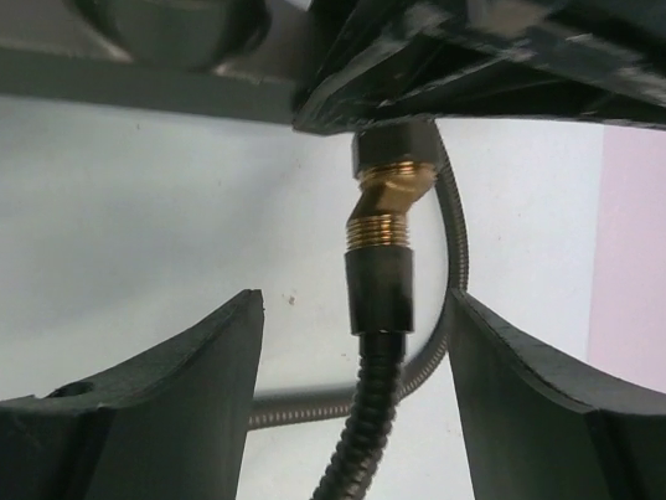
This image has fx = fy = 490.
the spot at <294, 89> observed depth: 14.4 cm.
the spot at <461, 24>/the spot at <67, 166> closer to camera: The spot at <461, 24>.
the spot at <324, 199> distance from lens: 26.5 cm.
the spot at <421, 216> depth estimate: 32.3 cm.
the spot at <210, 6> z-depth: 11.3 cm.
